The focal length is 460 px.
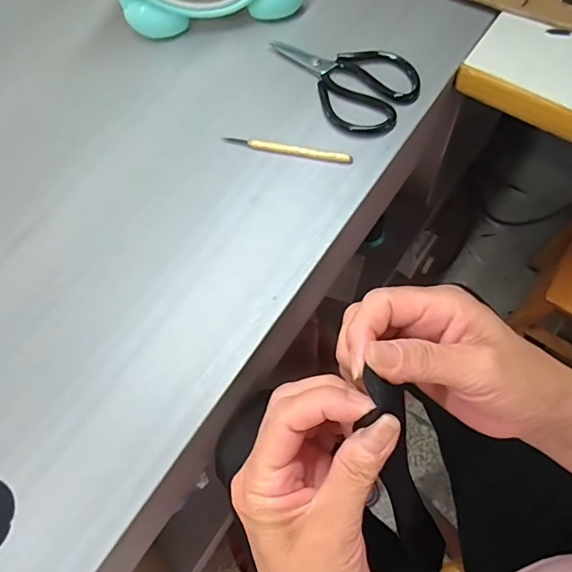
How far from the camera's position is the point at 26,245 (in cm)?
49.2

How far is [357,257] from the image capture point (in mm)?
1011

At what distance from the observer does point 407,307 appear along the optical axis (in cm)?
24.7

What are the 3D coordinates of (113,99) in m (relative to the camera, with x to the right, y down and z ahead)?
(-0.205, -0.221, 0.548)

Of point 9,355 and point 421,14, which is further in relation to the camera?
point 421,14

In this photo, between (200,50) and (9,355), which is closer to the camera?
(9,355)

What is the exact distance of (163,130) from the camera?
526 mm

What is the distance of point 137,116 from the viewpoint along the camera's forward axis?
534mm

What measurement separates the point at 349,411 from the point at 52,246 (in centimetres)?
40.4

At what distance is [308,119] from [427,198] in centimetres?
53.7

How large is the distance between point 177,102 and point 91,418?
1.173 ft

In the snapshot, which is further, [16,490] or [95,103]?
[95,103]

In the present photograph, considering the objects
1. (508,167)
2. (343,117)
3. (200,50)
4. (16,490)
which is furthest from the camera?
(508,167)

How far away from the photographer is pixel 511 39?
511 millimetres

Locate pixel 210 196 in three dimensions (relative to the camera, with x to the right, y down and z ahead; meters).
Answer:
(-0.081, -0.095, 0.495)

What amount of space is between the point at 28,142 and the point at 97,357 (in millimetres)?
276

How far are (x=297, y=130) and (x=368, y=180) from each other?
101 millimetres

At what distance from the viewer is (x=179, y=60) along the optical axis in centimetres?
56.2

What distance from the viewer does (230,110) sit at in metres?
0.528

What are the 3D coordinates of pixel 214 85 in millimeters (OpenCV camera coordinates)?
(-83, -235, 542)

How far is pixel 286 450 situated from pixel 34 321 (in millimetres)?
351

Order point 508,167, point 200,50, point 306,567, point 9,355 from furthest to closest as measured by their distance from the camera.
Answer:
1. point 508,167
2. point 200,50
3. point 9,355
4. point 306,567

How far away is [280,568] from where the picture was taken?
0.214 meters
